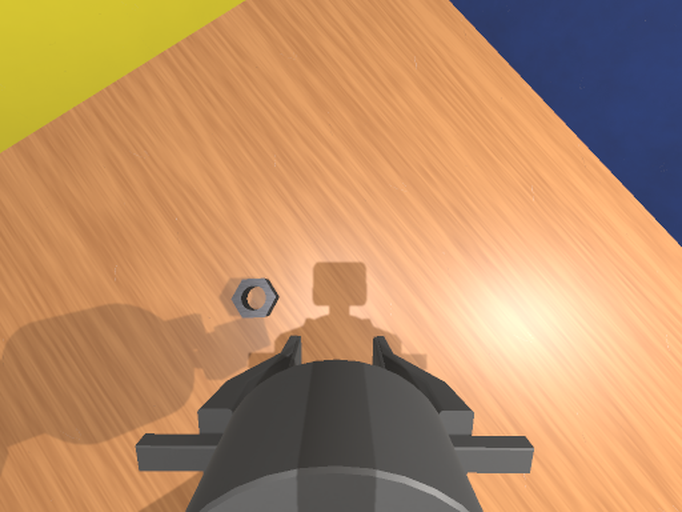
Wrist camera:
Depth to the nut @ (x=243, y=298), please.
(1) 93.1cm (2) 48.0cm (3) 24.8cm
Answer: 3
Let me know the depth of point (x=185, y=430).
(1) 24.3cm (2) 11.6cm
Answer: 1
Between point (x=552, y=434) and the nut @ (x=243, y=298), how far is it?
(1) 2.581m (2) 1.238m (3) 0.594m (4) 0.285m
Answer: 4
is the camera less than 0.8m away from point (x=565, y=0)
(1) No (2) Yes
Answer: 2
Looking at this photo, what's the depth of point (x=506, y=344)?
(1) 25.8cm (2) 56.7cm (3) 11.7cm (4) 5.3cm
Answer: 1
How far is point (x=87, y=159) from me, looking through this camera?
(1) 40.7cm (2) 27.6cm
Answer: 2
